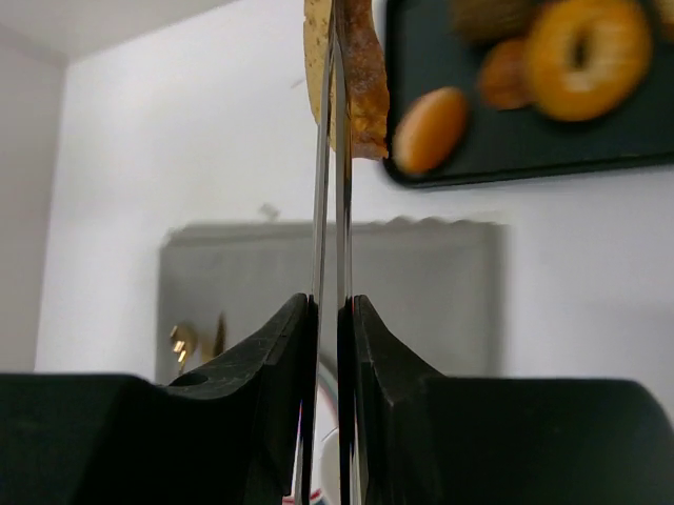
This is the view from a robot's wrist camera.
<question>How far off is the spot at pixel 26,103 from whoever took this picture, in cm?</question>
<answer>roughly 74.9 cm</answer>
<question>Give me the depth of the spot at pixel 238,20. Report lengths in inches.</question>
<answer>roughly 23.0 in</answer>
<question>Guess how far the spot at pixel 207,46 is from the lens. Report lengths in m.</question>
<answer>roughly 0.610 m</answer>
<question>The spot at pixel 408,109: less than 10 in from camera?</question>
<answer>no</answer>
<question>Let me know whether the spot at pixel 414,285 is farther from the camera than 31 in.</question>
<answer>no</answer>
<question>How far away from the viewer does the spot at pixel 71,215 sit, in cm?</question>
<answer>roughly 74.8 cm</answer>
